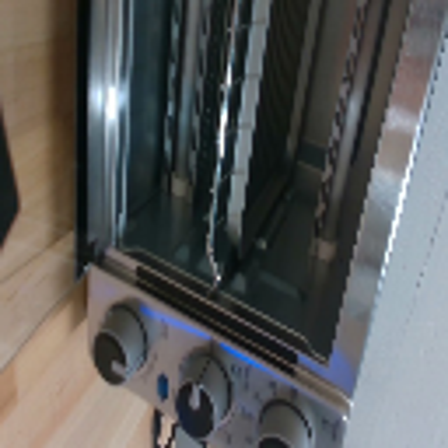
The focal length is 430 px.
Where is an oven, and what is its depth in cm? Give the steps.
Pixel: (246, 166)
Edge pixels: (78, 224), (397, 224)
Apparent size = 397 - 78 = 319 px
Actual size ≈ 21.3 cm
Distance from the camera = focal length · actual size / apparent size = 430 · 21.3 / 319 = 28.7 cm
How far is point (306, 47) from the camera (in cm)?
46.4
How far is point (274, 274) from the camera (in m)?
0.341
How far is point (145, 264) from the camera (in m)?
0.318
